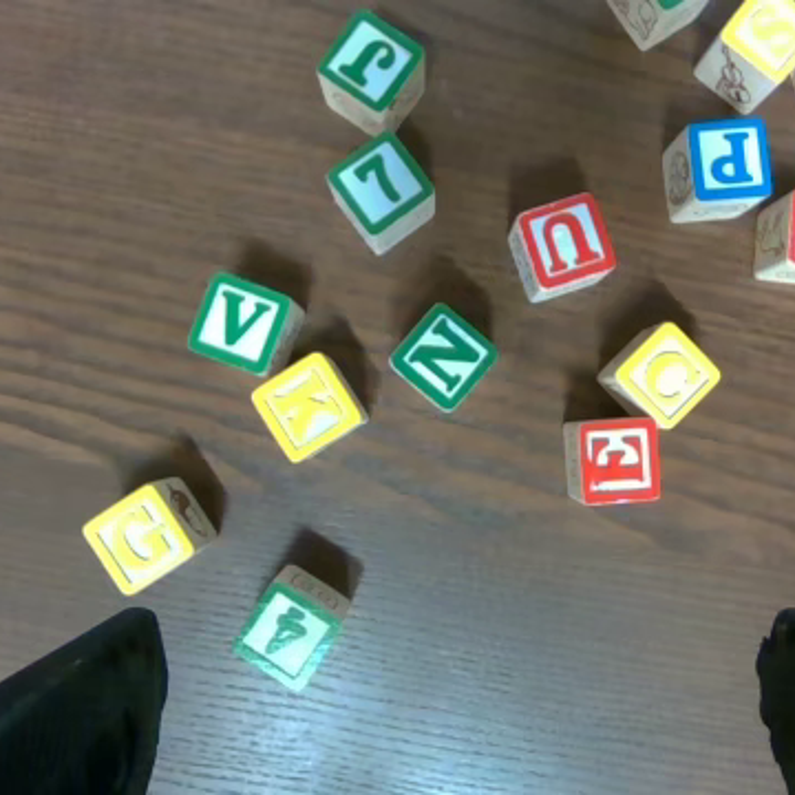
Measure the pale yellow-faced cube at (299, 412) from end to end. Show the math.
Physical size ≈ 3.2 cm
Opposite edges: (270, 431), (344, 384)
Apparent size = √((344 - 270)² + (431 - 384)²) = 88 px
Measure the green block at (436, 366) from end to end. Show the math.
Physical size ≈ 3.0 cm
Opposite edges: (416, 390), (471, 327)
Apparent size = √((471 - 416)² + (390 - 327)²) = 84 px
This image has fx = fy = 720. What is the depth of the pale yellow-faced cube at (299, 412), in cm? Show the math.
Distance = focal length · physical size / apparent size = 720 · 3.2 / 88 = 26.2 cm
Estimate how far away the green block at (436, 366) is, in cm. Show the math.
Distance = focal length · physical size / apparent size = 720 · 3.0 / 84 = 25.7 cm
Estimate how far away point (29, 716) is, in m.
0.070
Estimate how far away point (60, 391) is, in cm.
28.4
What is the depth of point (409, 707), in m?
0.286
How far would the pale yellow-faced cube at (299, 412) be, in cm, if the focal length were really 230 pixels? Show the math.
Distance = focal length · physical size / apparent size = 230 · 3.2 / 88 = 8.4 cm
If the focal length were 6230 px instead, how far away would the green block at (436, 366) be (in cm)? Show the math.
Distance = focal length · physical size / apparent size = 6230 · 3.0 / 84 = 222.5 cm
